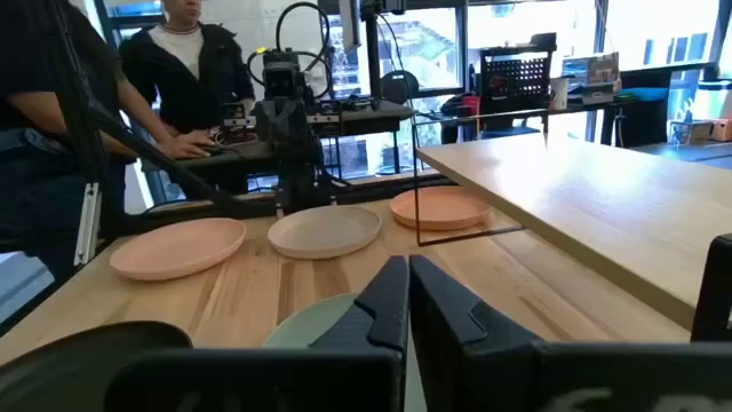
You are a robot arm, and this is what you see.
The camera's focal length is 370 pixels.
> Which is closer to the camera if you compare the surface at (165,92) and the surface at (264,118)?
Going with the surface at (264,118).
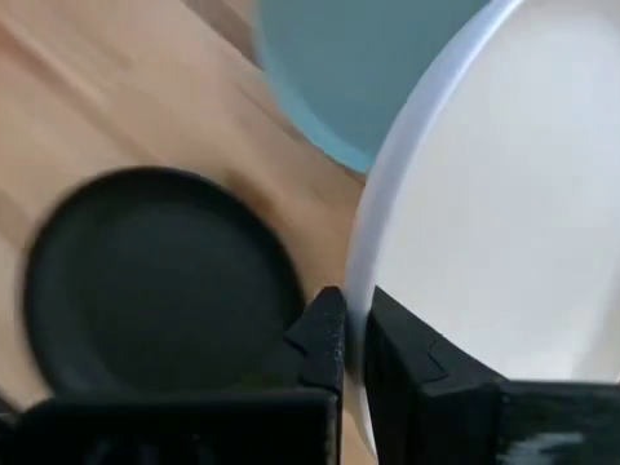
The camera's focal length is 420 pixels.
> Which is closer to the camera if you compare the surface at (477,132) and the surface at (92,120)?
Going with the surface at (477,132).
